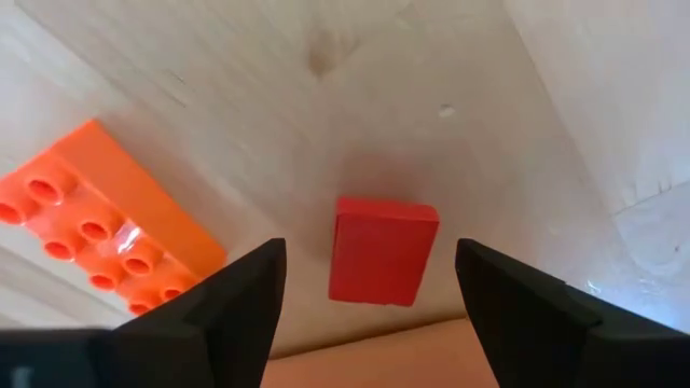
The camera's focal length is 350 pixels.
- Would you disagree or agree that, from the camera's view, the orange block located at (84, 198) is not on the gripper's right?
= agree
- To grab the red block located at (386, 230) from the side while staying clear of the orange block located at (84, 198), approach from its left or right side, camera's view?
= right
